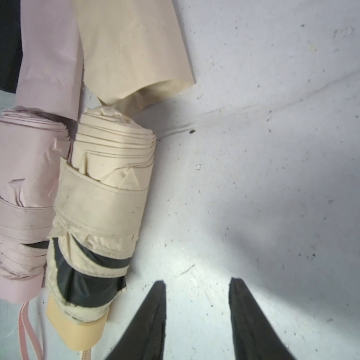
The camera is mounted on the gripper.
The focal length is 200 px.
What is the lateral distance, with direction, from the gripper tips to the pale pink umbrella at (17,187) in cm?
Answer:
14.4 centimeters to the left
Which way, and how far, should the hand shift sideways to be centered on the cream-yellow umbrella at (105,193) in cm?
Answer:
5.6 centimeters to the left
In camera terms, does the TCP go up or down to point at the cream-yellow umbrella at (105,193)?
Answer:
up
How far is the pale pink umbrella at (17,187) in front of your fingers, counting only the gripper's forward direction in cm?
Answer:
7.7 centimeters
